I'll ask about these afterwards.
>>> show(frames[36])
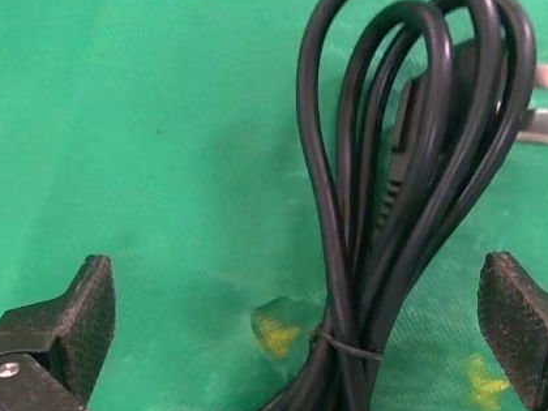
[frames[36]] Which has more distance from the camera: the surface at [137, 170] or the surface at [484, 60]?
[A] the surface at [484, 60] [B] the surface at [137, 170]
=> [B]
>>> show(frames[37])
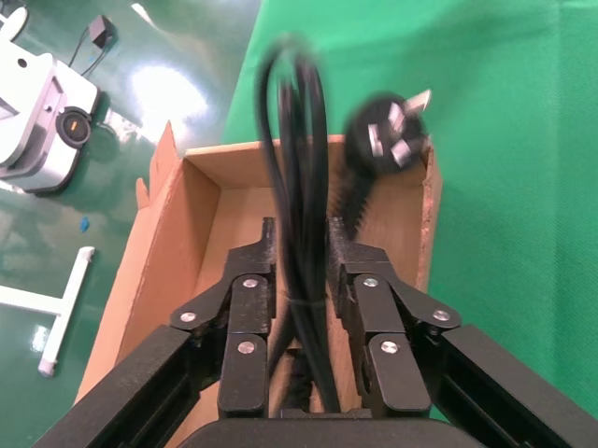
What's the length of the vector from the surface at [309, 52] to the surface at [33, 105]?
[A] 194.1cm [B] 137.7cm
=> [A]
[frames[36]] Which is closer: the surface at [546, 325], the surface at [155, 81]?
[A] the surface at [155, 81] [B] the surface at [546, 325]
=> [B]
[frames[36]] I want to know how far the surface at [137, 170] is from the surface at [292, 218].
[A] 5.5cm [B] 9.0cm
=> [A]
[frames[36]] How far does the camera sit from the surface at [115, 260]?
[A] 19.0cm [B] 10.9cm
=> [A]
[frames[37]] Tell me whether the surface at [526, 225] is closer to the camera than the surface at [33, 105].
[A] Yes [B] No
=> [A]
